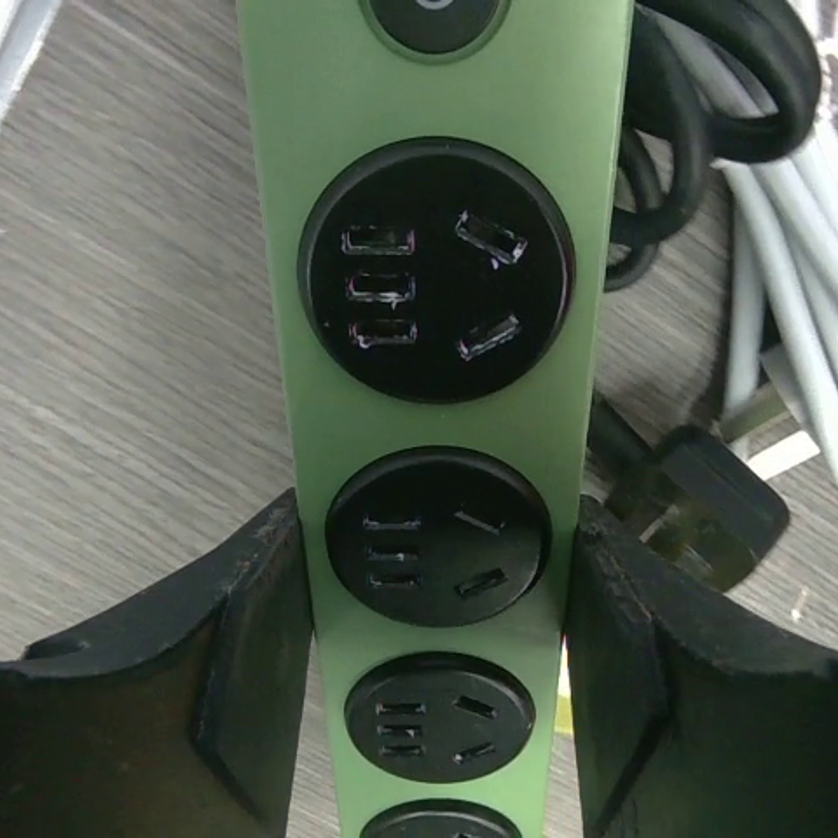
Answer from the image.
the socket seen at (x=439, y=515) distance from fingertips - 1.2 inches
